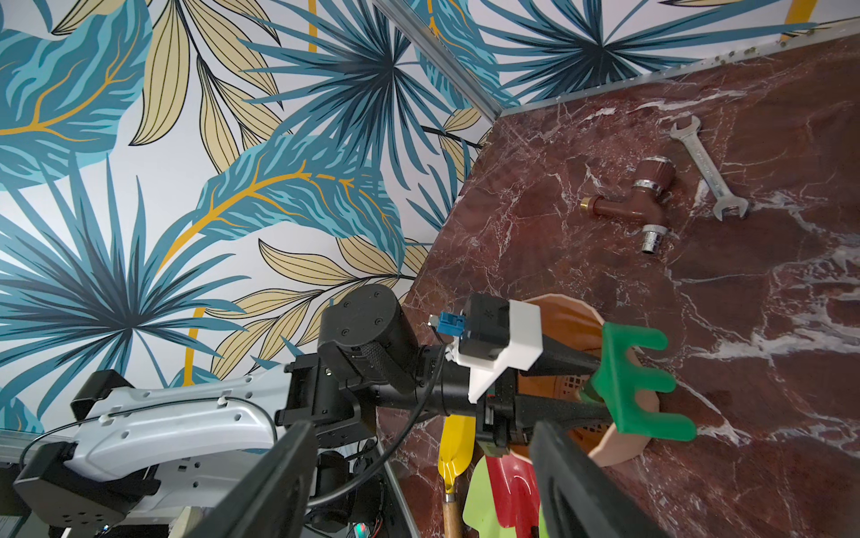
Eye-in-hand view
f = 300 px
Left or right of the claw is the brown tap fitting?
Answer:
From what I can see, right.
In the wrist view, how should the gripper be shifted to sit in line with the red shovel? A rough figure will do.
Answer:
Just 4 in right and 11 in down.
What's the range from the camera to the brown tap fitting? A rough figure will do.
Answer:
Roughly 14 in from the viewpoint.
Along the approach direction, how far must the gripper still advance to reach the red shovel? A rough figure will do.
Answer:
Something like 6 in.
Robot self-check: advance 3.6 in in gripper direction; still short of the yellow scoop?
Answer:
yes
